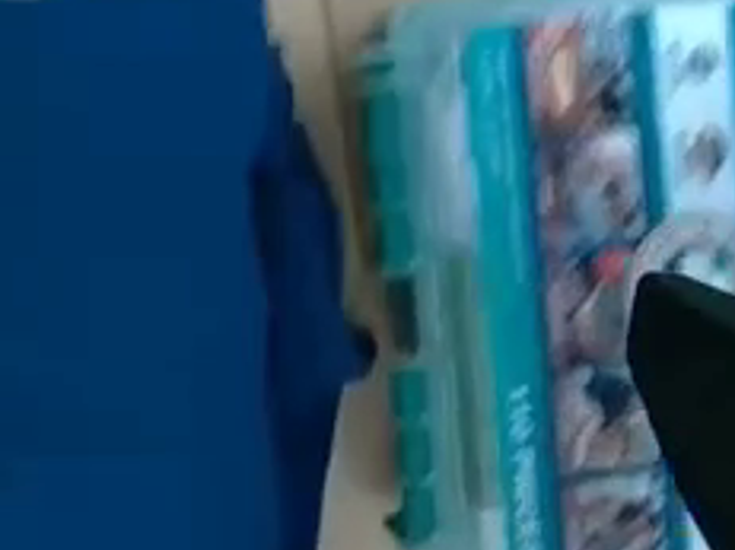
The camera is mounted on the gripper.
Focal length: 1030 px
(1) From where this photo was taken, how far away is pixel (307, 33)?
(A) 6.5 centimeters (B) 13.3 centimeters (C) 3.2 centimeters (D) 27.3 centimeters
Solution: (D)
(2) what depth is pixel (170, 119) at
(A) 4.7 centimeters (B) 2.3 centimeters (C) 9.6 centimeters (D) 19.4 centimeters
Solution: (D)
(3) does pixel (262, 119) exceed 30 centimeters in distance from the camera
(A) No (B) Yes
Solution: (A)
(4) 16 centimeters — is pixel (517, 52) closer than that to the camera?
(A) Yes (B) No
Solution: (B)
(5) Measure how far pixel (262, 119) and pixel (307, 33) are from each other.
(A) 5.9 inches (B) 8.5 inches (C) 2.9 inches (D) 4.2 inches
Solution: (C)
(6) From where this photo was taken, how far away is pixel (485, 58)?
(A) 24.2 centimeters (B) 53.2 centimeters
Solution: (A)
